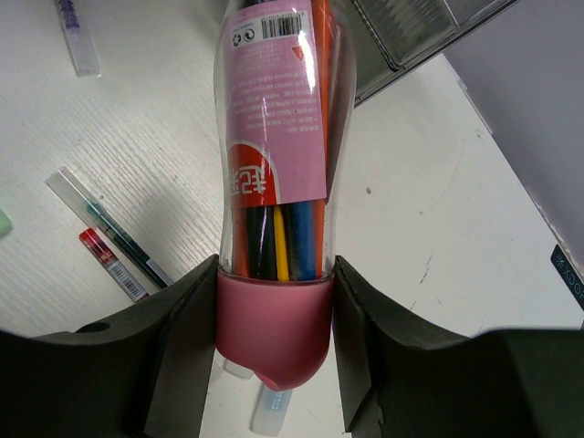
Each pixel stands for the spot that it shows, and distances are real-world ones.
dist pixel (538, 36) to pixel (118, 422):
0.499 meters
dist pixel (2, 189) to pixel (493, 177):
0.506 meters
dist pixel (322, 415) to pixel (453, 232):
0.248 meters
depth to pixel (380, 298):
0.099 meters
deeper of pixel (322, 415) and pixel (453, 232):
pixel (453, 232)
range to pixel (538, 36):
0.384 meters
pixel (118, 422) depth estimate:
0.063 meters
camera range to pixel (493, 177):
0.462 meters
